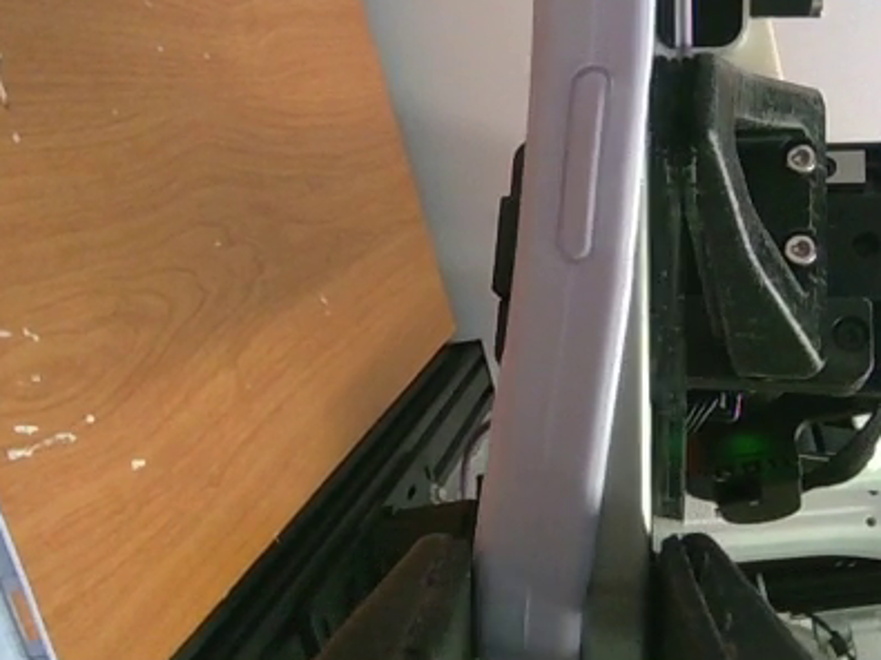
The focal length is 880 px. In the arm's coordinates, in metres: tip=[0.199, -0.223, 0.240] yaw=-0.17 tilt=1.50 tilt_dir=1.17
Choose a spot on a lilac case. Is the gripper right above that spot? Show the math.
Lilac case: pixel (560, 175)
Spot straight below the gripper: left of the picture
Offset right in the picture: about -0.037 m (measured parallel to the ground, though from here the point appears right of the landing spot)
Offset up in the picture: about 0.022 m
Picture right, in the arm's axes = (cos(yaw), sin(yaw)) = (cos(-0.17), sin(-0.17)) = (0.986, -0.169)
Picture up, in the arm's axes = (-sin(yaw), cos(yaw)) = (0.169, 0.986)
Move = offset right * picture right + offset up * picture up = -0.037 * (0.986, -0.169) + 0.022 * (0.169, 0.986) = (-0.033, 0.028) m
Target = tip + move = (0.199, -0.223) + (-0.033, 0.028) = (0.166, -0.195) m
Distance to move = sqrt((-0.033)^2 + 0.028^2) = 0.043 m
Lined up (within 0.02 m)? 0.043 >= 0.02, so no
